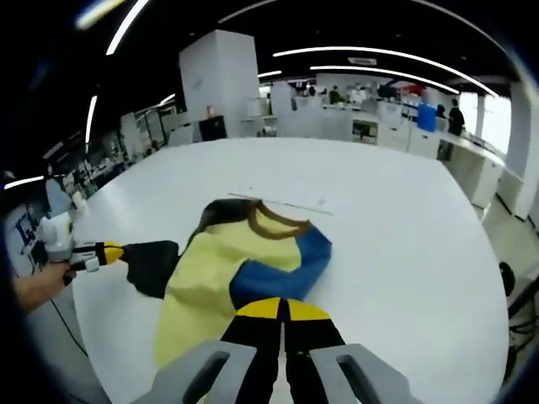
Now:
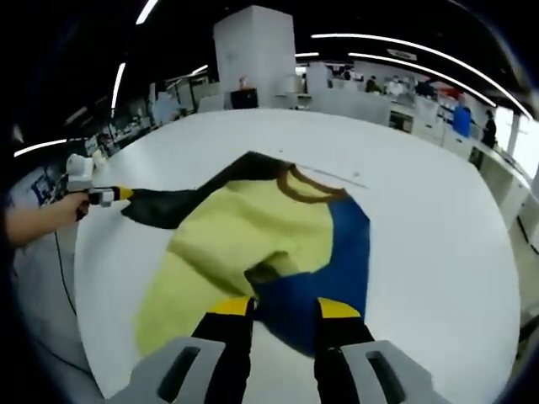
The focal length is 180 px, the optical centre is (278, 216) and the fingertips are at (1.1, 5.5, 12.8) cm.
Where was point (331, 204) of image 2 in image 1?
[297, 238]
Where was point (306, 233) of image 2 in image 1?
[278, 265]
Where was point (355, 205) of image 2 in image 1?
[319, 234]
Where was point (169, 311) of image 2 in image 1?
[180, 347]
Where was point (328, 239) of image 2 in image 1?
[297, 267]
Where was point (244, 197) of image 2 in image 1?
[222, 239]
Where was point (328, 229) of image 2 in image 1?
[296, 259]
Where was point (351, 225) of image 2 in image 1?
[317, 253]
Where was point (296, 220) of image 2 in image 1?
[269, 254]
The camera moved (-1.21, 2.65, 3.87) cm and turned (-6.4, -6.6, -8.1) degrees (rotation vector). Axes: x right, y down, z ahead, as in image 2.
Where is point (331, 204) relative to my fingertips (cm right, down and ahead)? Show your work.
Same point in image 1: (297, 238)
Lens distortion: small
With the camera's turn undone = (297, 238) rotated by (6.4, 6.6, 8.1) degrees = (316, 222)
Parallax in y = 222 − 204 = 18 px
Pixels from centre = 222 − 216 = 6 px
Depth = (focal length × move down − pixels from centre × move ahead) / parallax = (180 × 2.65 − 6 × 3.87) / 18 = (477 − 23.22) / 18 = 453.78 / 18 = 25.2 cm
Right of the camera ≈ 7.6 cm
Down from the camera ≈ -1.6 cm
Offset = (right, down, depth) − fingertips = (7.6, -1.6, 25.2) − (1.1, 5.5, 12.8) = (6.5, -7.1, 12.4) cm
Is that point where the fingertips would close? no
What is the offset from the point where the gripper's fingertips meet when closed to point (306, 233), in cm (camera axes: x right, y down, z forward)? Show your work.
Same point in image 1: (278, 265)
Lens distortion: small
With the camera's turn undone = (278, 265) rotated by (6.4, 6.6, 8.1) degrees = (293, 245)
Parallax in x = 293 − 306 = -13 px
Pixels from centre = 293 − 278 = 15 px
Depth = (focal length × move right − pixels from centre × move ahead) / parallax = (180 × (-1.21) − 15 × 3.87) / (-13) = (-217.8 − 58.05) / (-13) = -275.85 / (-13) = 21.2 cm
Right of the camera = (x − centre x) × depth / focal length = (306 − 278) × 21.2 / 180 = 3.3 cm
Down from the camera = (y − centre y) × depth / focal length = (233 − 216) × 21.2 / 180 = 2.0 cm
Offset = (right, down, depth) − fingertips = (3.3, 2.0, 21.2) − (1.1, 5.5, 12.8) = (2.2, -3.5, 8.4) cm
Is that point where the fingertips would close? no
